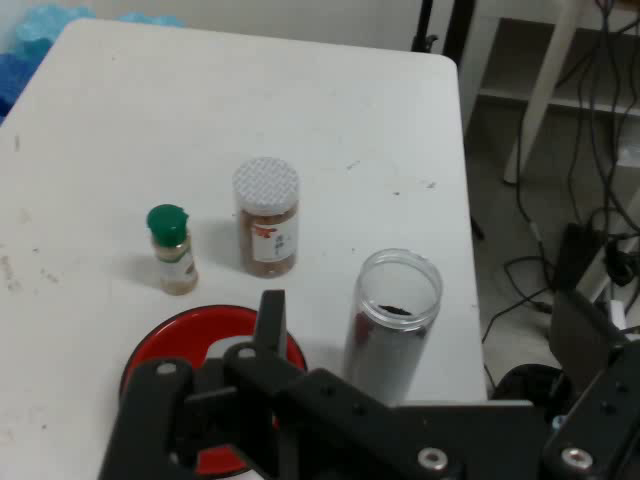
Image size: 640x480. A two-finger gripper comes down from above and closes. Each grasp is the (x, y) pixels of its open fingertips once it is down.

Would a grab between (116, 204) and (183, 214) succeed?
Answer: No

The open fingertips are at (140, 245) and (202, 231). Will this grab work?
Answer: Yes

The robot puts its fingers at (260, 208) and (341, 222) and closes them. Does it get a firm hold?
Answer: No

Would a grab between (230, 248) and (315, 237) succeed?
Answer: No

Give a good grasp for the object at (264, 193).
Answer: [[224, 203], [309, 201]]

